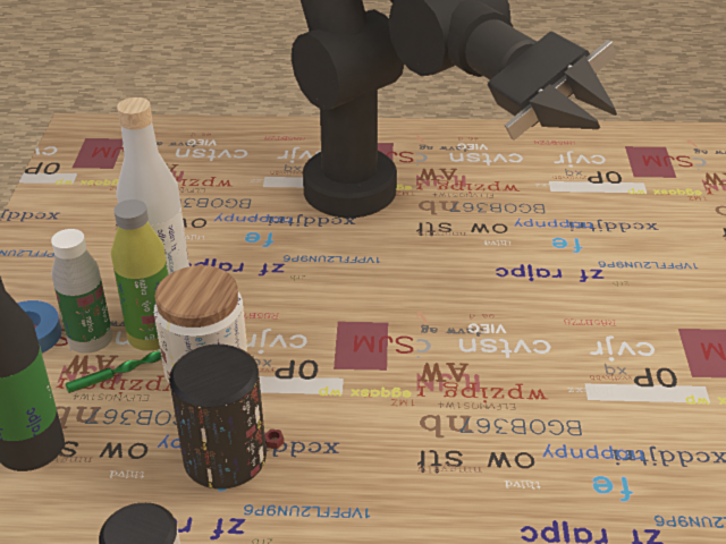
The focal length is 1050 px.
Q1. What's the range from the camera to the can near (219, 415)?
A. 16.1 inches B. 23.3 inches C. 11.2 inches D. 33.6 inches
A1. D

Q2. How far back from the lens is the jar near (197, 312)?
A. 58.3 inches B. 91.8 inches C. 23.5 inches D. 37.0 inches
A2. D

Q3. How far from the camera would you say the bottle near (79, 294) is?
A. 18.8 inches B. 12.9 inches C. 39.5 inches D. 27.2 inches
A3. C

